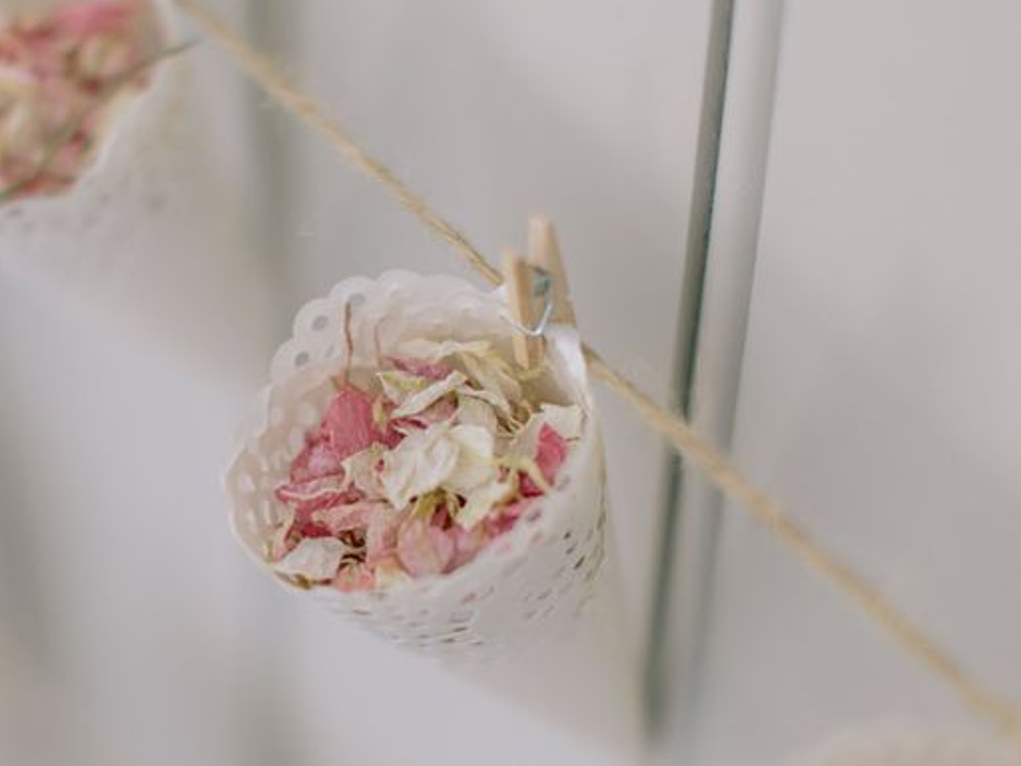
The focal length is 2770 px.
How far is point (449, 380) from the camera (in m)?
0.49
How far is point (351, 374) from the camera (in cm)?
49.7
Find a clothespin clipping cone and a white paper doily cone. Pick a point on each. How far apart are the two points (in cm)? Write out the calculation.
Clothespin clipping cone: pixel (537, 290), depth ≈ 47.8 cm
White paper doily cone: pixel (513, 559), depth ≈ 47.1 cm
Offset across the image ≈ 4.7 cm
Depth offset = 47.8 − 47.1 = 0.7 cm
Straight-line distance = √(offset across the image² + depth offset²) = √(4.7² + 0.7²) = 4.8 cm
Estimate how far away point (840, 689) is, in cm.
56.0
